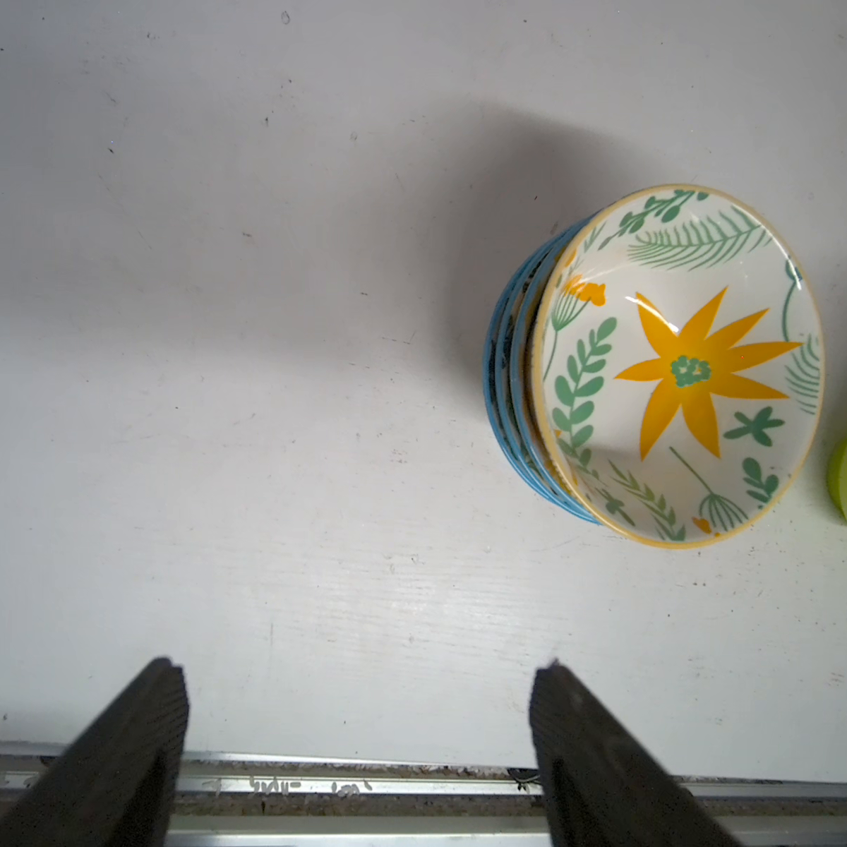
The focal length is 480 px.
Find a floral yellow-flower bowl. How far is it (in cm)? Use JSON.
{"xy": [675, 365], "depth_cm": 21.6}
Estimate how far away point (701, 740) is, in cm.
29.1
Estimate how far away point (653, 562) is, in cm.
27.9
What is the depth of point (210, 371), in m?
0.232
